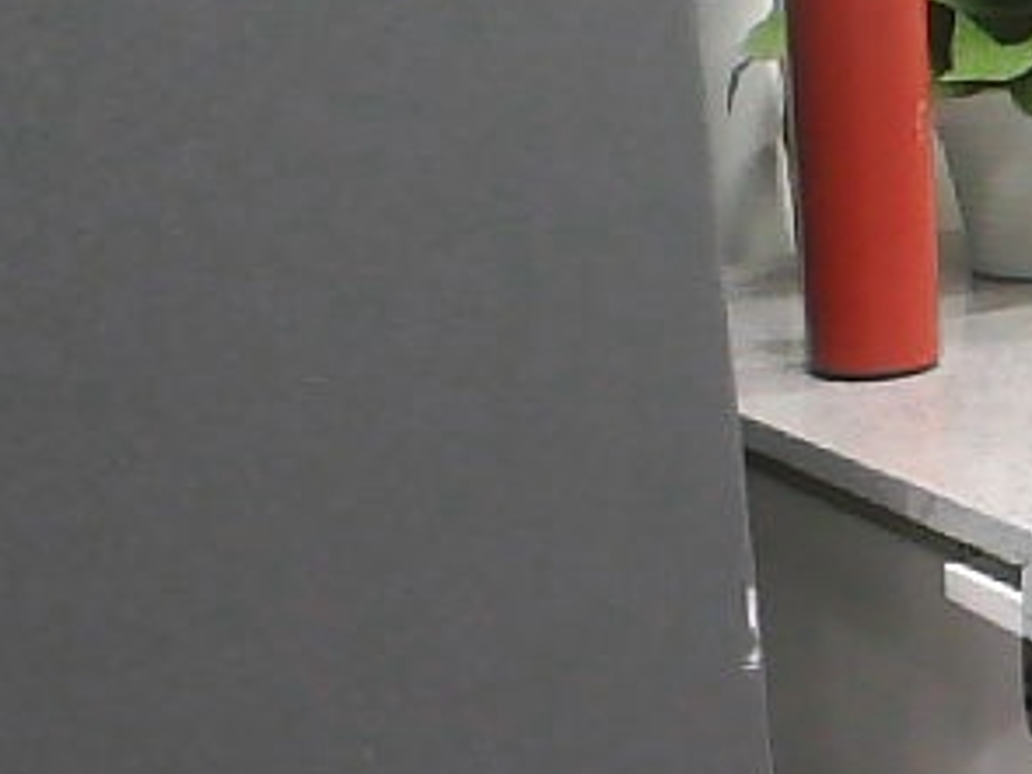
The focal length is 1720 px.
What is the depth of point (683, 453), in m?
0.513
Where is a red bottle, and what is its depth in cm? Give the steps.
Pixel: (858, 61)
Edges: (791, 118), (927, 110)
Size in the image = √((927 - 791)² + (118 - 110)²) = 136 px
True size ≈ 7.0 cm
Distance = focal length · true size / size in the image = 1720 · 7.0 / 136 = 88.5 cm
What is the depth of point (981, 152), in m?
1.070
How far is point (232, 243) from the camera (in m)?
0.440
